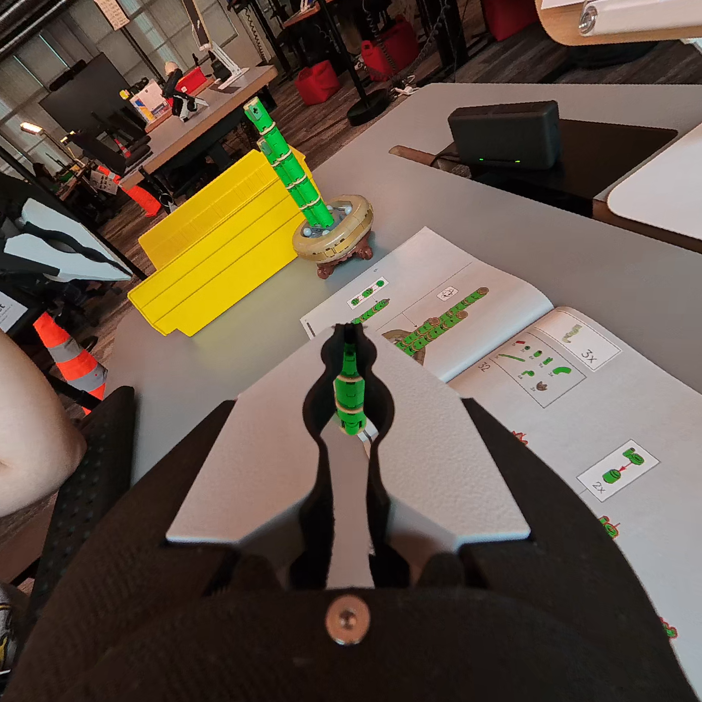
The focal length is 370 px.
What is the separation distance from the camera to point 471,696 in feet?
0.139

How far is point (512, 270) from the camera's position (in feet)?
1.051

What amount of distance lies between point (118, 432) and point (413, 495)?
470mm

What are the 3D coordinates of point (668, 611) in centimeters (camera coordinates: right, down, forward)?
(13.6, 11.2, 15.5)

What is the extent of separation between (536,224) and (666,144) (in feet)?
0.403

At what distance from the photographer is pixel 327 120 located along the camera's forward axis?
11.805 ft

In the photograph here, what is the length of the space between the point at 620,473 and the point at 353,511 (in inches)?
6.28

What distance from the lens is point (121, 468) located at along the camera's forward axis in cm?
40.0

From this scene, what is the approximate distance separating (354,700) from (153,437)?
45.5 cm

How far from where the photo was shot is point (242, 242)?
19.22 inches

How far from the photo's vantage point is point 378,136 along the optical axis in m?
0.677

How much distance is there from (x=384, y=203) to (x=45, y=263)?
38.2 centimetres

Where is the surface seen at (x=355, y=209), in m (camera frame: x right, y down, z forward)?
(0.005, -0.154, 0.414)

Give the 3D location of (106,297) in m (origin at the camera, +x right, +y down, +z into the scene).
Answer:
(-2.289, -0.498, 3.530)

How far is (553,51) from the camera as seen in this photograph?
2170mm

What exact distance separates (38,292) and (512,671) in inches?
134.76

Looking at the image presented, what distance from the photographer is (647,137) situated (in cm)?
34.0

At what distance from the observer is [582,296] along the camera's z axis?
10.69 inches
